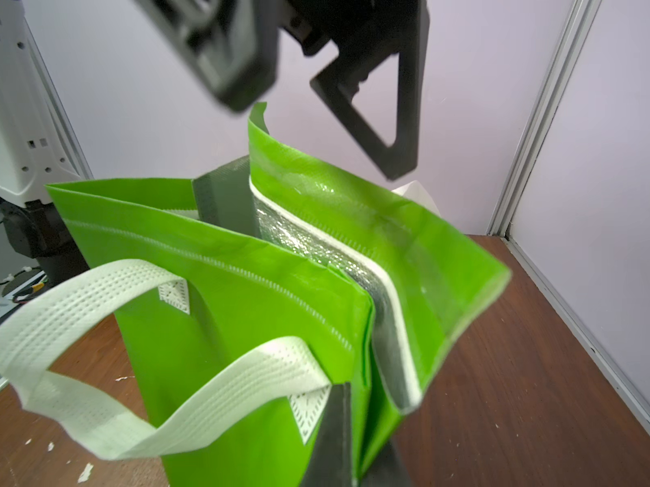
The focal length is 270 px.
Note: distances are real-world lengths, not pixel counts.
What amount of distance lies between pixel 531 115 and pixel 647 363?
435mm

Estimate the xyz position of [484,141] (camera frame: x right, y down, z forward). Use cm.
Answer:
(34.0, -20.2, 56.7)

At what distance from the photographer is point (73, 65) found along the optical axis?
0.57m

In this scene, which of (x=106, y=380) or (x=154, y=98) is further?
(x=154, y=98)

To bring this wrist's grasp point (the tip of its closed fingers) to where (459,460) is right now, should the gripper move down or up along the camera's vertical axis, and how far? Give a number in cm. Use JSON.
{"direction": "down", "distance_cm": 14.8}

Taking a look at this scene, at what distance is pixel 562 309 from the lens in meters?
0.43

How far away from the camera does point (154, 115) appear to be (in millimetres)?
596

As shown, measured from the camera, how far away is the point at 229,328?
0.436ft

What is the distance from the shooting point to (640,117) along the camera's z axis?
346mm

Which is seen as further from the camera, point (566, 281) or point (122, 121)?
point (122, 121)

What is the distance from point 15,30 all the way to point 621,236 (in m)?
0.74

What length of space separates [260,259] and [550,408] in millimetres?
384

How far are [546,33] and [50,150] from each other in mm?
771

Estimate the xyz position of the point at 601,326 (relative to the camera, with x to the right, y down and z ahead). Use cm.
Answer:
(40.4, 11.3, 37.7)

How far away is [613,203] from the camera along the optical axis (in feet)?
1.24

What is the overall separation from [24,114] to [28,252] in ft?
0.57

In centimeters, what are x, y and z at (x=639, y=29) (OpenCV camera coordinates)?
(43.6, -27.8, 35.6)

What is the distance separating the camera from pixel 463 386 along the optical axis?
12.73 inches

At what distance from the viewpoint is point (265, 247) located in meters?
0.11

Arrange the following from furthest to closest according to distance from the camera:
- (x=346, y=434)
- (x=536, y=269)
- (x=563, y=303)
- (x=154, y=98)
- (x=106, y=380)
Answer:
(x=154, y=98), (x=536, y=269), (x=563, y=303), (x=106, y=380), (x=346, y=434)

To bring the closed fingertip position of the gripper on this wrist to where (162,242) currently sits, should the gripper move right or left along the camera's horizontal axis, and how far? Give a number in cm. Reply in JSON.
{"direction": "left", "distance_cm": 7.9}

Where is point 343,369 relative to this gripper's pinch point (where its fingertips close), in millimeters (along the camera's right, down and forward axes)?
(2, -9, 2)

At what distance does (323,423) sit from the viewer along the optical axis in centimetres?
6.6

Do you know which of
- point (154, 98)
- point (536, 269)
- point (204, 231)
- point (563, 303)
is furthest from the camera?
point (154, 98)

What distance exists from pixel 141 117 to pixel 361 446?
0.73 m

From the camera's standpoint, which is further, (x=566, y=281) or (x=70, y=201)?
(x=566, y=281)

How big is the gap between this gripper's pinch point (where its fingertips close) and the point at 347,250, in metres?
0.05
